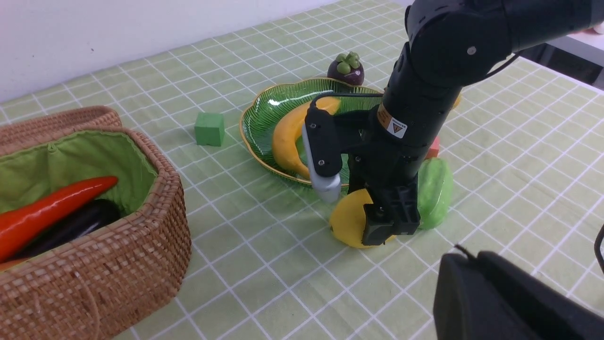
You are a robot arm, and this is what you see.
Is the spot at (x=26, y=50) nearer to the point the photo was taken from than the spot at (x=315, y=314)?
Answer: No.
Given the spot at (x=103, y=79) and the spot at (x=5, y=221), return the one farther from the camera.
Answer: The spot at (x=103, y=79).
How far is the spot at (x=162, y=22) from where the picture was taken?
Answer: Roughly 76 centimetres.
